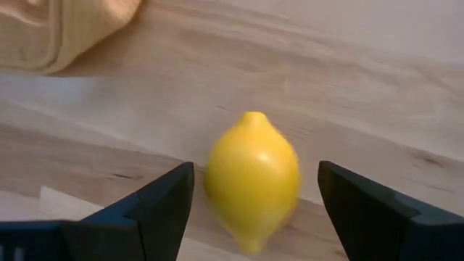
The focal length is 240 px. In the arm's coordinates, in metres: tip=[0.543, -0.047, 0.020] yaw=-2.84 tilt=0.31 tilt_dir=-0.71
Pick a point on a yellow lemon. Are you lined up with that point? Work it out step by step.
Yellow lemon: pixel (252, 177)
Spot straight below the gripper: (260, 173)
Offset right in the image ~ -0.002 m
Offset up in the image ~ 0.001 m
Image right, in the arm's axes = (cos(yaw), sin(yaw)) = (cos(-2.84), sin(-2.84)) = (-0.955, -0.297)
Image up, in the arm's axes = (-sin(yaw), cos(yaw)) = (0.297, -0.955)
Move = offset right * image right + offset up * image up = -0.002 * (-0.955, -0.297) + 0.001 * (0.297, -0.955) = (0.002, 0.000) m
New position = tip + move = (0.543, -0.047) + (0.002, 0.000) = (0.545, -0.047) m
Distance to move = sqrt(0.002**2 + 0.000**2) = 0.002 m
Lined up (within 0.02 m)? 0.002 < 0.02, so yes
